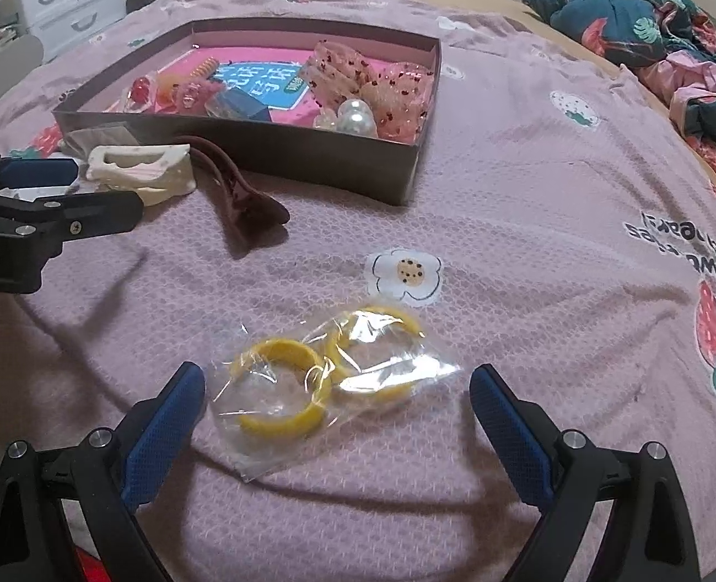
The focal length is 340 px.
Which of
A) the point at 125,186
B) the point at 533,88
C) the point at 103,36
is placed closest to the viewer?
the point at 125,186

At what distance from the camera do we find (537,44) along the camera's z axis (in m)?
0.42

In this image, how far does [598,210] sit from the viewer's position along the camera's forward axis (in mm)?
192

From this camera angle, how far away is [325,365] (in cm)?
11.5

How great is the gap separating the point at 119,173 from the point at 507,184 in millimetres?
231

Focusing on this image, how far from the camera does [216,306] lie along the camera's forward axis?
0.443ft

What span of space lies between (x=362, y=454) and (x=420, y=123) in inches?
7.25

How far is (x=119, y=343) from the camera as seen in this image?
11.9cm

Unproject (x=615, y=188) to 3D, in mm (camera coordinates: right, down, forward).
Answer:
(215, -80, 209)

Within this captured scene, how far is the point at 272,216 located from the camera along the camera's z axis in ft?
0.49

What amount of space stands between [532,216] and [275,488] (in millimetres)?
189

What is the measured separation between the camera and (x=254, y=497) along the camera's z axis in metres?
0.10

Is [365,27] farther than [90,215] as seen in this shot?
Yes

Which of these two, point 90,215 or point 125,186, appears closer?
point 90,215

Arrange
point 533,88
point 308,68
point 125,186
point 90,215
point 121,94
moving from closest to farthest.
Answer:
point 90,215
point 125,186
point 308,68
point 121,94
point 533,88

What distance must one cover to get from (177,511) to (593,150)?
371 millimetres

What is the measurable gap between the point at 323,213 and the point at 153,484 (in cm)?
14.2

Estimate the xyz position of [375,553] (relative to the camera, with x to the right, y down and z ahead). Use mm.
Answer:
(7, 89, 89)

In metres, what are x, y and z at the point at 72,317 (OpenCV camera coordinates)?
(-0.138, 0.015, 0.121)

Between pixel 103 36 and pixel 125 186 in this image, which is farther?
pixel 103 36

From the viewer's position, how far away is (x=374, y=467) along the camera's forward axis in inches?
4.04

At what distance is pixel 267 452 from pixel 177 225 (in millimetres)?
122

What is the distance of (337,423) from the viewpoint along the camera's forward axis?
106mm
